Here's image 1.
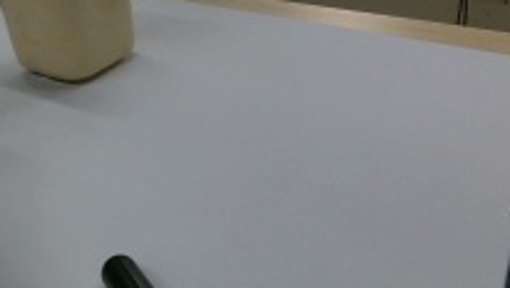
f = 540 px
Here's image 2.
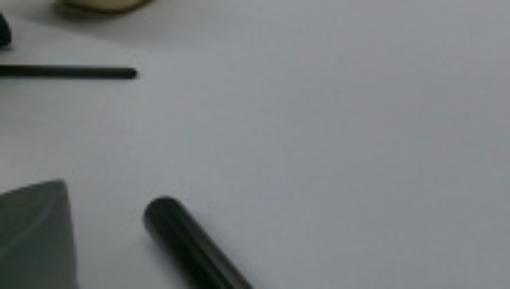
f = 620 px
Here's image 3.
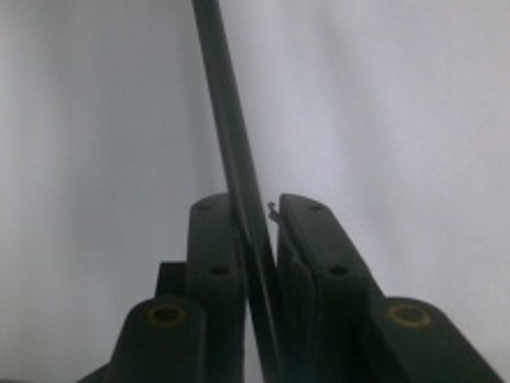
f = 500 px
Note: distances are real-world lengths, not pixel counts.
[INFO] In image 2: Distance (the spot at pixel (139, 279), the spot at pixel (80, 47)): 0.209 m
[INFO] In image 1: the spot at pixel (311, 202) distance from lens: 0.283 m
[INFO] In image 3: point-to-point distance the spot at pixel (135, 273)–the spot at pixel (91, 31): 0.084 m
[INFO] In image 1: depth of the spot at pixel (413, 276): 0.237 m
